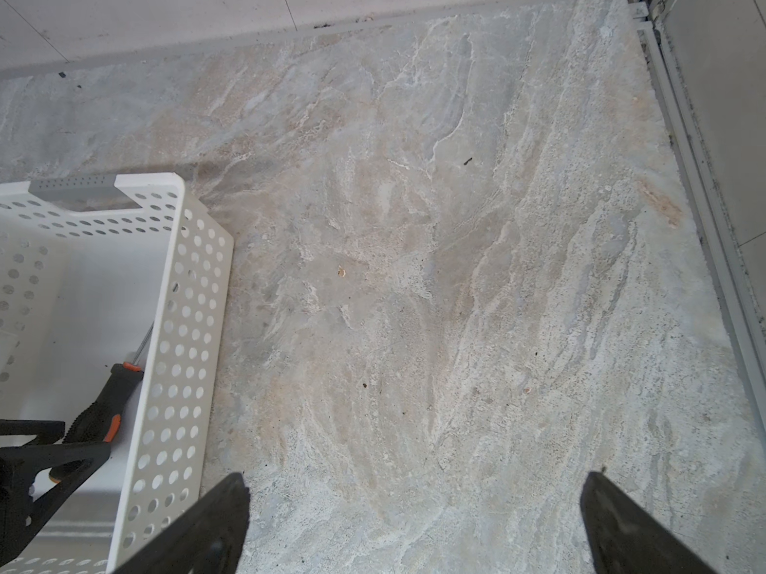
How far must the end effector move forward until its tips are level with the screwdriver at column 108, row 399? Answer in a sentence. In the gripper's forward direction, the gap from the tips to the screwdriver at column 108, row 399 measures 6.7 inches.
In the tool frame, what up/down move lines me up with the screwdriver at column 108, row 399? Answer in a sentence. The up/down move of the end effector in its own frame that lines it up with the screwdriver at column 108, row 399 is 5.1 inches down.
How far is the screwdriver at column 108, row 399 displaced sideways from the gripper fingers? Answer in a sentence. Compared with the fingertips, the screwdriver at column 108, row 399 sits off to the side by 11.1 inches to the left.
